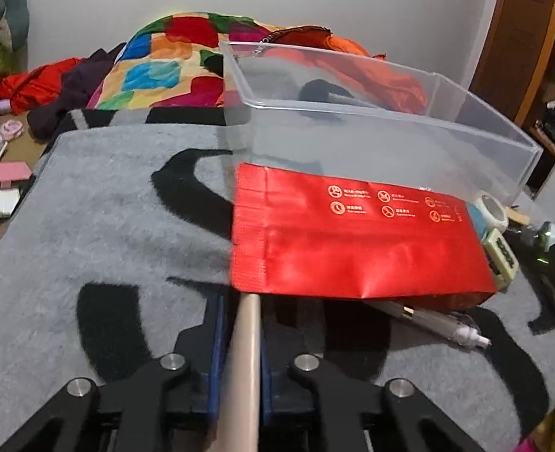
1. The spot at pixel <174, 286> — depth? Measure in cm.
13.3
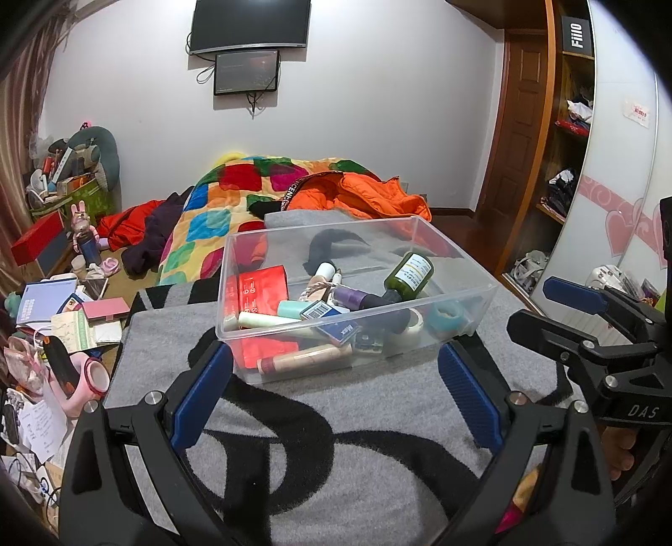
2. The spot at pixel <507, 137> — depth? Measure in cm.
167.3
